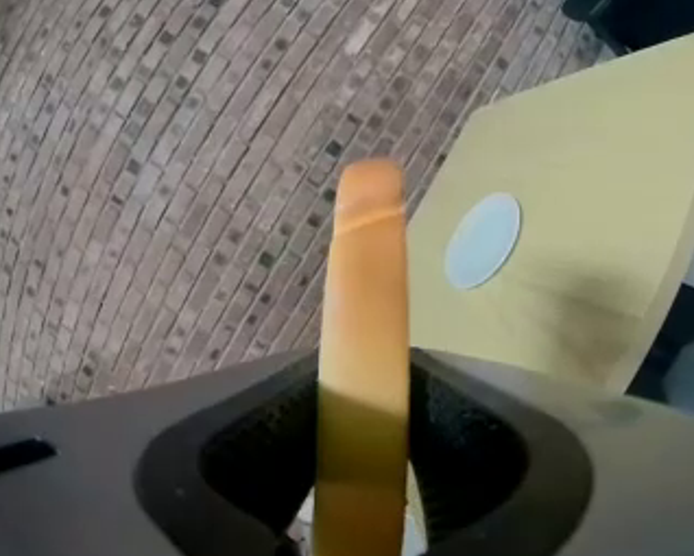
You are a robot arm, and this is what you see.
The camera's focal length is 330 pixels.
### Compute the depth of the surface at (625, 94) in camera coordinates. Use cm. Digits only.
28.5

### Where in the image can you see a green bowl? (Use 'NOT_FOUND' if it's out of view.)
NOT_FOUND

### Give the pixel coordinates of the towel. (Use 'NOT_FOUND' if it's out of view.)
NOT_FOUND

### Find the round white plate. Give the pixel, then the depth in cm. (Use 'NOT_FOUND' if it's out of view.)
(481, 240), 47.2 centimetres

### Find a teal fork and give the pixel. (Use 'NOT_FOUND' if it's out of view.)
NOT_FOUND

